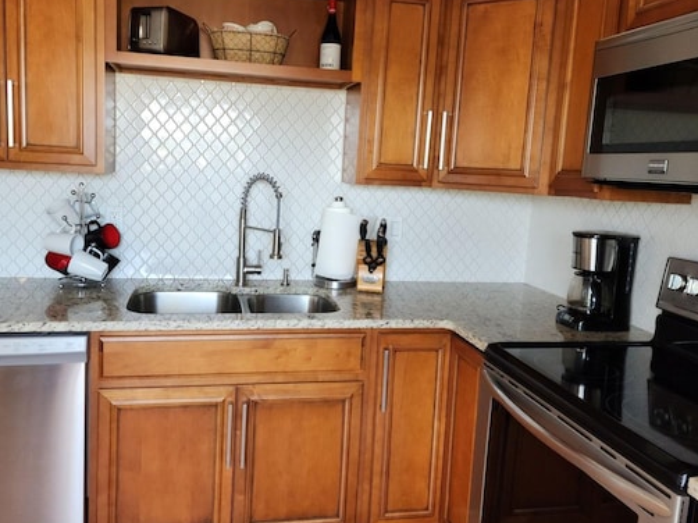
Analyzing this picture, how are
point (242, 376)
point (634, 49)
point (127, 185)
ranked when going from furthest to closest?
point (127, 185) → point (242, 376) → point (634, 49)

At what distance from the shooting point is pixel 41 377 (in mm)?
1825

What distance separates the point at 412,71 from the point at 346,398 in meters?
1.24

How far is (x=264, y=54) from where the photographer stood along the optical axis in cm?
227

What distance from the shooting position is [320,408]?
2126mm

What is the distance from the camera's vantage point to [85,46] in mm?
2068

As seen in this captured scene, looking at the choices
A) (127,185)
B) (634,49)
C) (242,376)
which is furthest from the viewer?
(127,185)

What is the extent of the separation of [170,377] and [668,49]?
168 cm

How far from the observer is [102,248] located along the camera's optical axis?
7.76ft

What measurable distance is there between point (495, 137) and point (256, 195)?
100 centimetres

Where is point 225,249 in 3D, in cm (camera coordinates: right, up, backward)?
(-52, 5, -259)

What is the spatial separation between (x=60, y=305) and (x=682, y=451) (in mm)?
1801

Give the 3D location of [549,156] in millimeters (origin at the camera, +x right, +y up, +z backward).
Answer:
(712, 374, -2226)

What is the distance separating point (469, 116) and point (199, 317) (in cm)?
126

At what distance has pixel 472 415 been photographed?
2069mm

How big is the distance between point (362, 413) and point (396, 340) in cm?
29

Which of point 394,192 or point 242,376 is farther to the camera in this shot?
point 394,192

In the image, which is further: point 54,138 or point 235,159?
point 235,159

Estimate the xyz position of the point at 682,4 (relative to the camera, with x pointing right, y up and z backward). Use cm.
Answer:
(87, 67, -165)

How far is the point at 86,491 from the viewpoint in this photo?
1.95 m

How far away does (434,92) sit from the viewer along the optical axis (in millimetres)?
2385

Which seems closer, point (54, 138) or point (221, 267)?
point (54, 138)

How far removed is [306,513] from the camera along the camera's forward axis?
2.19 meters
